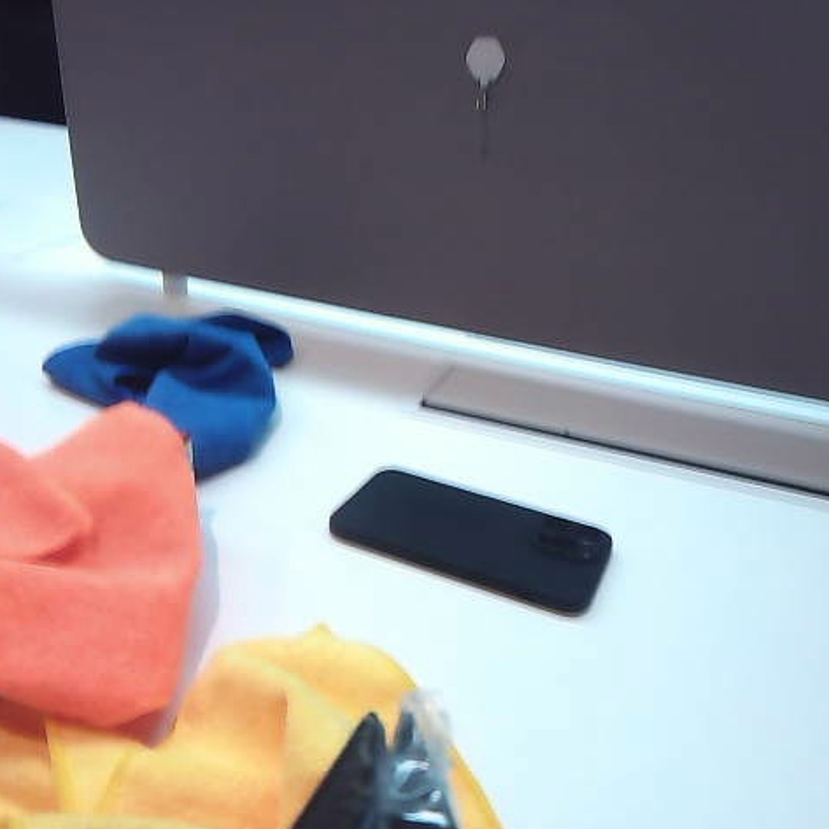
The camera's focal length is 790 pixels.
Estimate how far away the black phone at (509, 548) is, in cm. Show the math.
Real size ≈ 16.2 cm
Edges: (347, 500), (600, 576)
Size in the image = √((600 - 347)² + (576 - 500)²) = 264 px
Distance = focal length × real size / size in the image = 790 × 16.2 / 264 = 48.5 cm
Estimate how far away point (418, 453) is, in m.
0.578
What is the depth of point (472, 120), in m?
0.659
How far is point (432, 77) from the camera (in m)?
0.655
